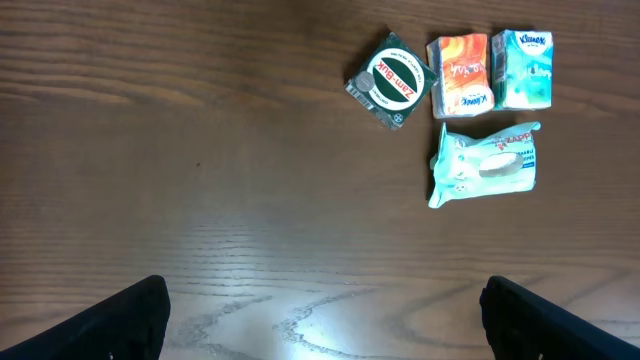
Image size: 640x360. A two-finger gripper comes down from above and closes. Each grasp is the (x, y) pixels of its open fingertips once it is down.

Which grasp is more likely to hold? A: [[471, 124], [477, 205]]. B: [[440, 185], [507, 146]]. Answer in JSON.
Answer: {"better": "A", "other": "too_narrow"}

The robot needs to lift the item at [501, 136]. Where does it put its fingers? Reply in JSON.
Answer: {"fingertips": [[476, 124], [477, 205]]}

